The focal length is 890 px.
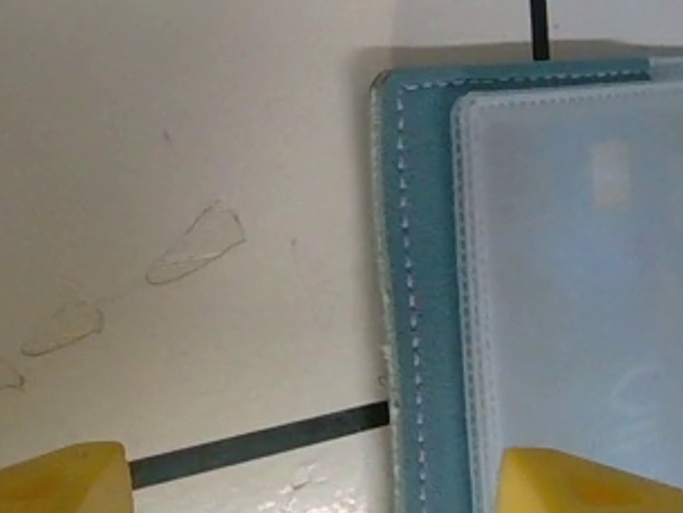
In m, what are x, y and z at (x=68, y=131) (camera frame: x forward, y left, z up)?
(0.110, 0.035, 0.016)

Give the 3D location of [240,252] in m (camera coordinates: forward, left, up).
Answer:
(0.124, 0.014, 0.001)

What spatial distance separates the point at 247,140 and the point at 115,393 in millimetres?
38

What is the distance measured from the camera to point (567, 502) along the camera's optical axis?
0.263 feet

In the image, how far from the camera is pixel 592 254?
0.148 metres

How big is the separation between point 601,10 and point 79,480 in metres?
0.121

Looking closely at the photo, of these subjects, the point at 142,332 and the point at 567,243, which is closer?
the point at 142,332

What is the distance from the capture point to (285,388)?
0.130 meters

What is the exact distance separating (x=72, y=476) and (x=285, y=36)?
68 mm

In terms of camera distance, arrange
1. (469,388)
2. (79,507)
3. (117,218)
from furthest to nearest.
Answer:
(469,388)
(117,218)
(79,507)

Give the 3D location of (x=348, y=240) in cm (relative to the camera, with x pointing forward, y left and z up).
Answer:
(13.3, -0.1, 0.3)

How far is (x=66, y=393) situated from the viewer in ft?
0.371

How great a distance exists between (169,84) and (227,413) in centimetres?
4.6

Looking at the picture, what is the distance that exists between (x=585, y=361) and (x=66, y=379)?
0.272 feet

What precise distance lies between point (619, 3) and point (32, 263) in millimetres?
112

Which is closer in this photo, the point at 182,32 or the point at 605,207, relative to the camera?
the point at 182,32

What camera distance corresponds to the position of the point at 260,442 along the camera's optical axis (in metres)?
0.128

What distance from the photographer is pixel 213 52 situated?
11.9 cm

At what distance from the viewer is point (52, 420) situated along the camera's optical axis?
113mm

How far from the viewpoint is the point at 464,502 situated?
0.141m

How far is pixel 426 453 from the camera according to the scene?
13.7cm

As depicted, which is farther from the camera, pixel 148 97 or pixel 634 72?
pixel 634 72

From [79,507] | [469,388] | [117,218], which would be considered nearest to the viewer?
[79,507]
